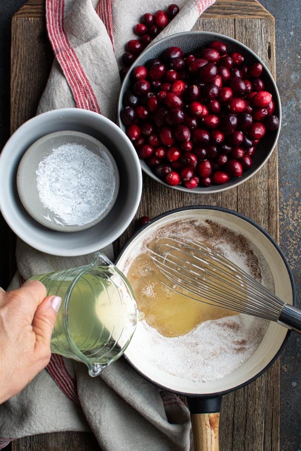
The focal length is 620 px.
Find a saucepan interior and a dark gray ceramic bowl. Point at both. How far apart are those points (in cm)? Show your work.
Saucepan interior: at (271, 331), depth ≈ 71.6 cm
Dark gray ceramic bowl: at (188, 46), depth ≈ 69.4 cm
Offset across the image ≈ 33.8 cm
Depth offset = 71.6 - 69.4 = 2.2 cm
Total distance = √(offset across the image² + depth offset²) = √(33.8² + 2.2²) = 33.9 cm
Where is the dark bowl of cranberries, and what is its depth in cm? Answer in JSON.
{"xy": [199, 111], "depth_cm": 66.6}
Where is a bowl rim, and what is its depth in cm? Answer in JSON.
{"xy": [211, 187], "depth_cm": 69.1}
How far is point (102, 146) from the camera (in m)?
0.68
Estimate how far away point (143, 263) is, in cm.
72.3
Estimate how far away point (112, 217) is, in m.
0.69
